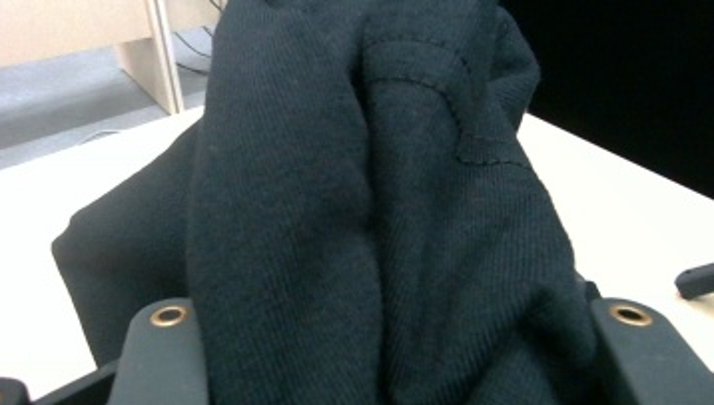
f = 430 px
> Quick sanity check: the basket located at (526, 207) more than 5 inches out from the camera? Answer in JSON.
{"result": null}
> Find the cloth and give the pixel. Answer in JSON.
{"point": [365, 198]}
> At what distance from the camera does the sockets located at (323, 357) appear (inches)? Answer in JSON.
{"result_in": null}
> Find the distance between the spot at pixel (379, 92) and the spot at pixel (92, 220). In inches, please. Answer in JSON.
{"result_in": 3.5}
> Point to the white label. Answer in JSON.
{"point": null}
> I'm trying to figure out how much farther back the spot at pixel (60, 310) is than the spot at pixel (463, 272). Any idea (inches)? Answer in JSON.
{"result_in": 8.5}
